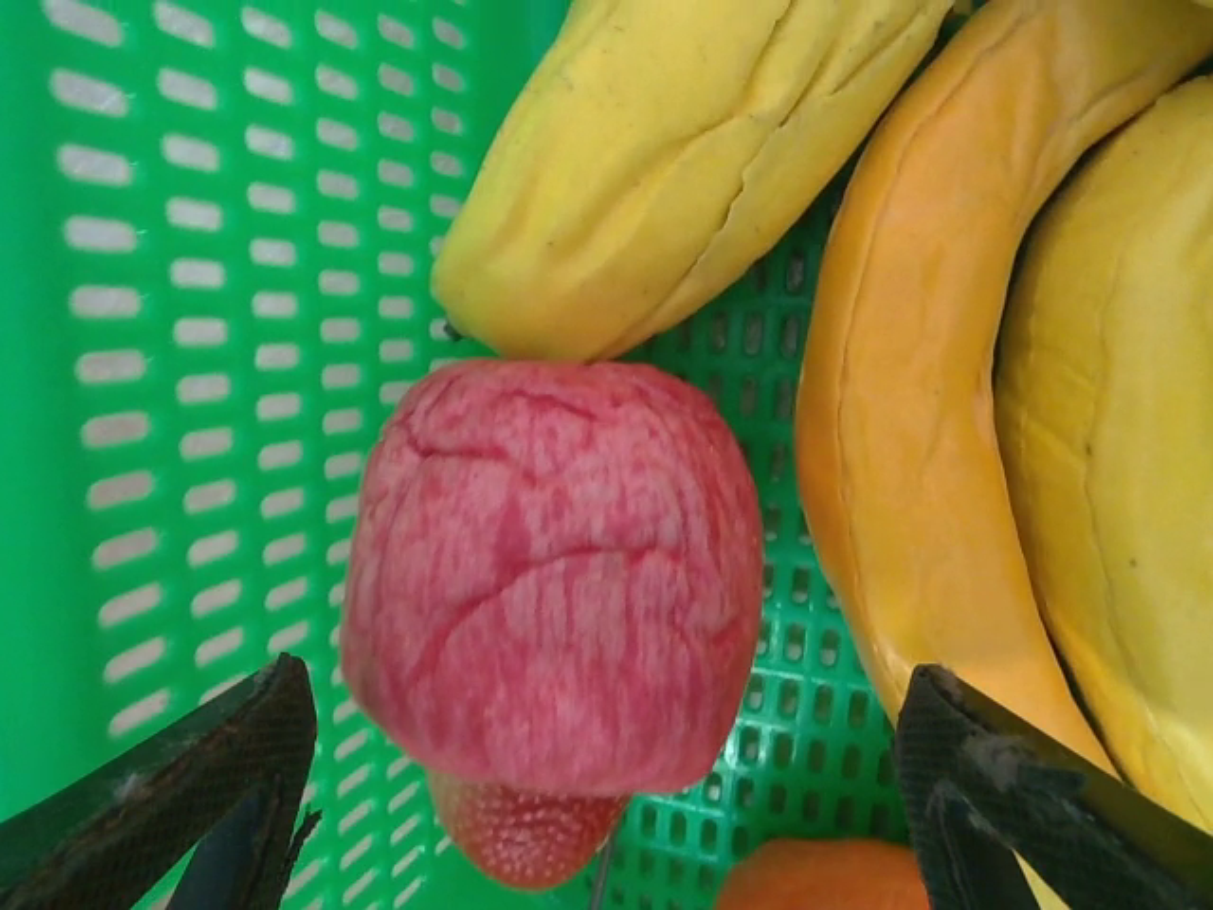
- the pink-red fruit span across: 5.7 cm
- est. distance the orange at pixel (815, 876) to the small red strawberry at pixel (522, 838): 5.8 cm
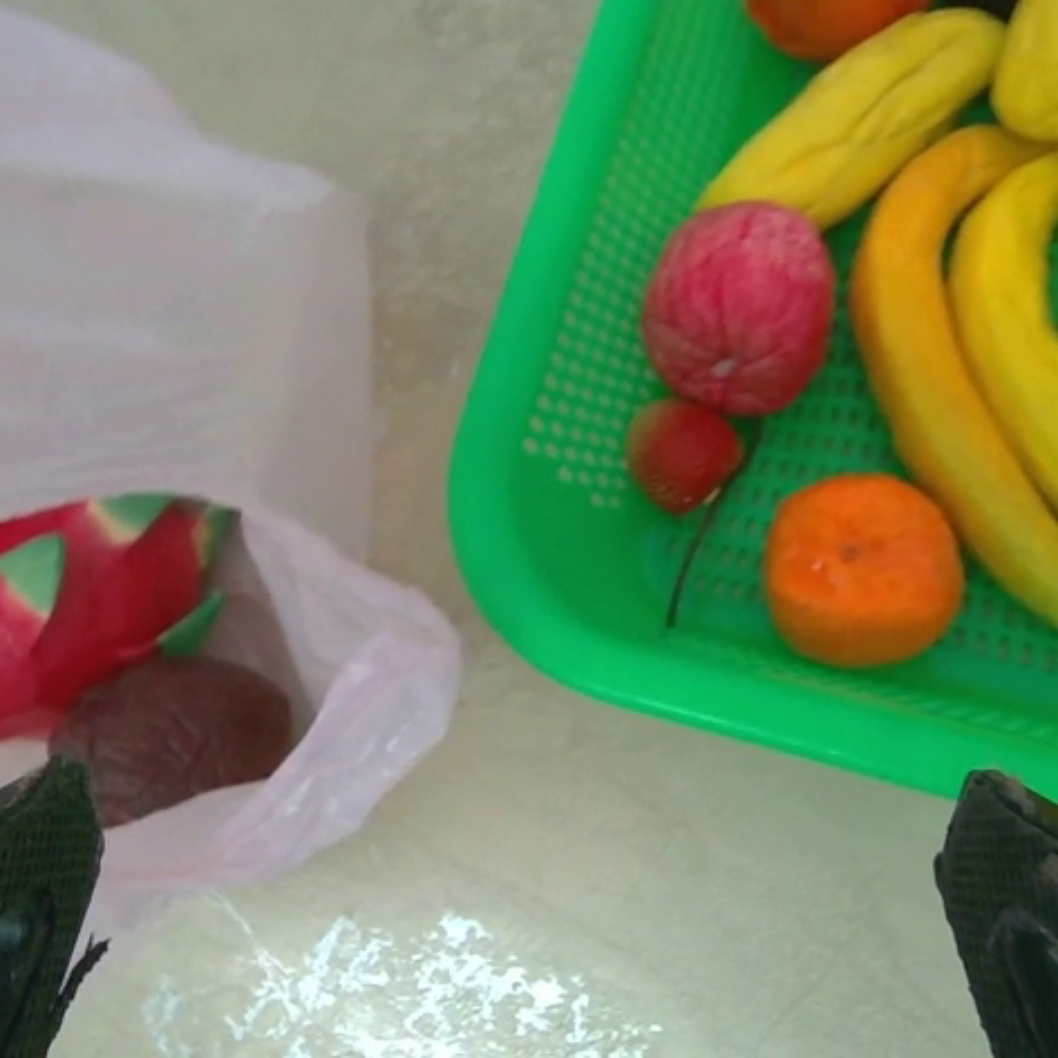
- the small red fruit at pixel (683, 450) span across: 3.9 cm
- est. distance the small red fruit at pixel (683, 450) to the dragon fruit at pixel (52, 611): 22.4 cm
